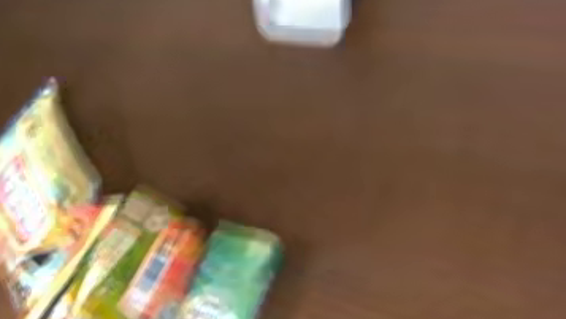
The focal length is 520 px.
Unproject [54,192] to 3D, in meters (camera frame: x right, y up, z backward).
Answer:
(-0.200, -0.028, -0.430)

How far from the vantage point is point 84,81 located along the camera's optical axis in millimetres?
590

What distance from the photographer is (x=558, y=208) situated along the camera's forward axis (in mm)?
384

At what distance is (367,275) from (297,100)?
0.612 ft

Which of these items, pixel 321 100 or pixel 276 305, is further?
pixel 321 100

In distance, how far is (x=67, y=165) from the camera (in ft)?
1.487

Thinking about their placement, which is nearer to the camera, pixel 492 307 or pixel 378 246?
pixel 492 307

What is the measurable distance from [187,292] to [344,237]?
0.420ft

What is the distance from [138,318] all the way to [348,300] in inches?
6.03

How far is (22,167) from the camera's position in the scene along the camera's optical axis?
1.491 ft

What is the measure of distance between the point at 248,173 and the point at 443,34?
0.723 ft

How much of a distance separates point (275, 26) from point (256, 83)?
0.204ft

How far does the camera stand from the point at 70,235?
415 millimetres

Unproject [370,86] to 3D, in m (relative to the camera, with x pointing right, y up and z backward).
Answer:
(0.077, 0.065, -0.487)

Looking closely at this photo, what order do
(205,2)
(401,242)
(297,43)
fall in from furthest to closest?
(205,2) → (297,43) → (401,242)

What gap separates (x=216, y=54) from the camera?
1.841 feet

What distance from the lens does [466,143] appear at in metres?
0.431

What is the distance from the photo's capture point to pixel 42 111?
19.18 inches

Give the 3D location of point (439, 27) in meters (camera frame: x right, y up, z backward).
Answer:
(0.142, 0.120, -0.510)

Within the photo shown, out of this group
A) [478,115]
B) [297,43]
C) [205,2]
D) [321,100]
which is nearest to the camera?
[478,115]

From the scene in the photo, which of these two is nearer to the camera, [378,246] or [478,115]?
[378,246]

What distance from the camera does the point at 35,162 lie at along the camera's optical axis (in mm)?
452

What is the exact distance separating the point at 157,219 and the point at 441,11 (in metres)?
0.331
